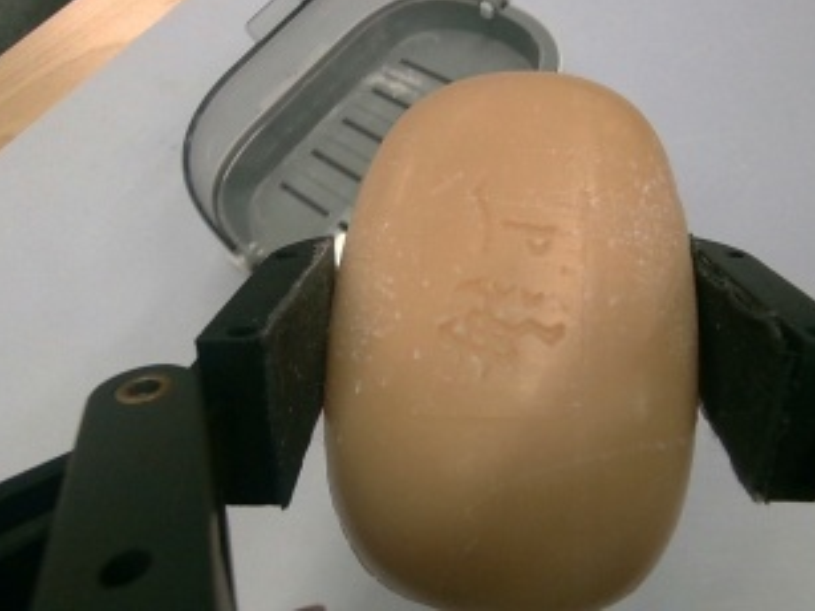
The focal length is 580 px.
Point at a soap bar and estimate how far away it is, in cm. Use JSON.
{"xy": [511, 362], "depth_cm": 7.7}
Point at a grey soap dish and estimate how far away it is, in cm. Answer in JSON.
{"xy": [386, 33], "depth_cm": 20.7}
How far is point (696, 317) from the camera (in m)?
0.092
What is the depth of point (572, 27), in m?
0.253
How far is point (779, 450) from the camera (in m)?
0.075
